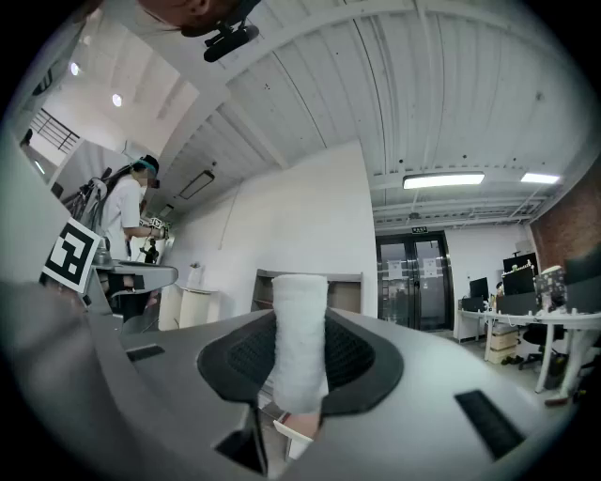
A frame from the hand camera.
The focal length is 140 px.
Estimate the true distance between the roll at pixel [298, 343] and the spot at pixel [285, 220]. Give it in feet. No need to be exact.
Answer: ~5 ft
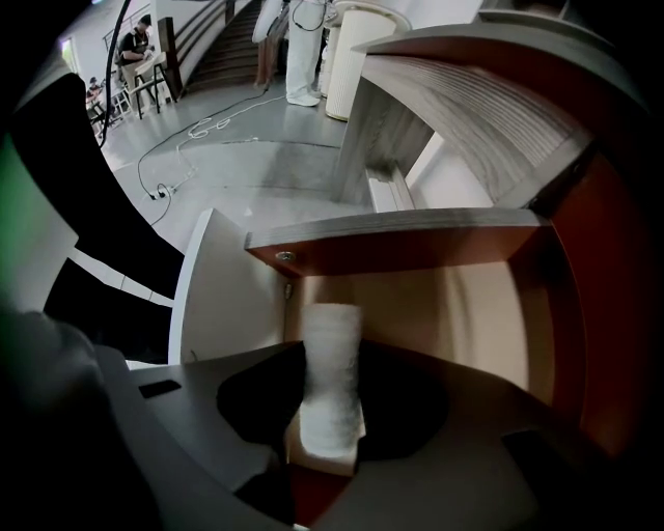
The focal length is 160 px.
Estimate the true distance between the spot at pixel [409, 196] and the white foam-like roll at pixel [330, 372]. Give it in feet. No need to be exact.
Answer: ~2 ft
